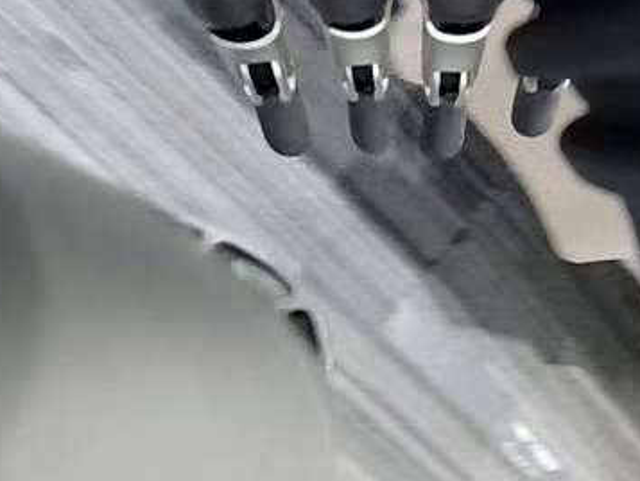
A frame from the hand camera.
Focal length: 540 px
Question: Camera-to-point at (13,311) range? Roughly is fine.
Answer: approx. 93 millimetres

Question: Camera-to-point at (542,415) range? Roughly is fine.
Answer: approx. 853 millimetres

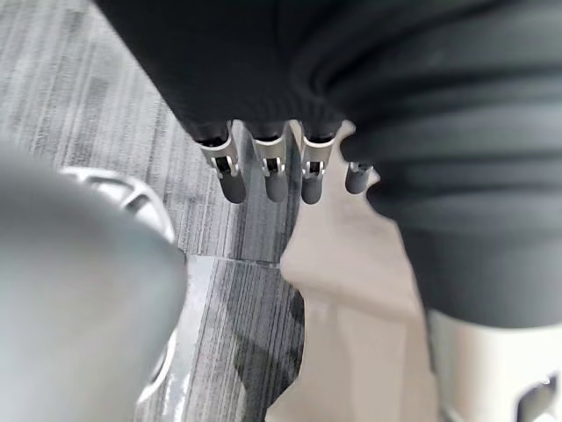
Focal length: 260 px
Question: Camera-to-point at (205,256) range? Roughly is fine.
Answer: approx. 579 millimetres

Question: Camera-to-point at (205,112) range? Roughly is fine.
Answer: approx. 82 millimetres

